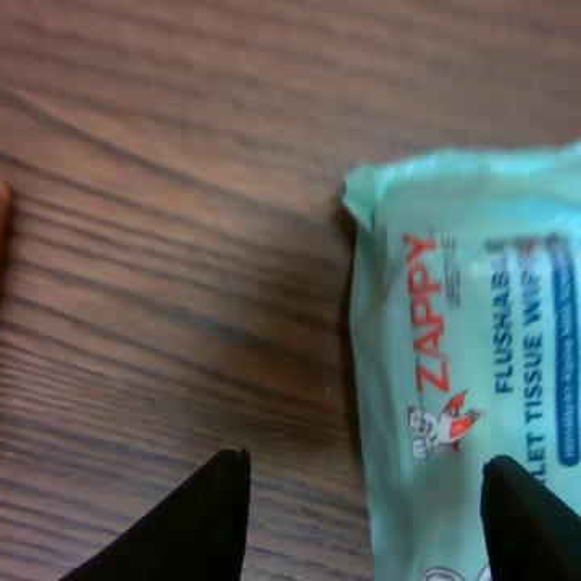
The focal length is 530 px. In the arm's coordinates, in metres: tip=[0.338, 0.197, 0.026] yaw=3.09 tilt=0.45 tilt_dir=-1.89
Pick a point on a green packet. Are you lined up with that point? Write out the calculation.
Green packet: pixel (515, 309)
Spot straight below the gripper: (355, 441)
Error right in the picture ≈ 0.030 m
Error up in the picture ≈ 0.032 m
Picture right, in the arm's axes = (cos(yaw), sin(yaw)) = (cos(3.09), sin(3.09)) = (-0.999, 0.052)
Picture up, in the arm's axes = (-sin(yaw), cos(yaw)) = (-0.052, -0.999)
Move = error right × picture right + error up × picture up = 0.030 × (-0.999, 0.052) + 0.032 × (-0.052, -0.999) = (-0.032, -0.030) m
Goal = tip + move = (0.338, 0.197) + (-0.032, -0.030) = (0.306, 0.167) m
Length of the move = √((-0.032)² + (-0.030)²) = 0.044 m
Lined up (within 0.02 m)? 0.044 ≥ 0.02, so no
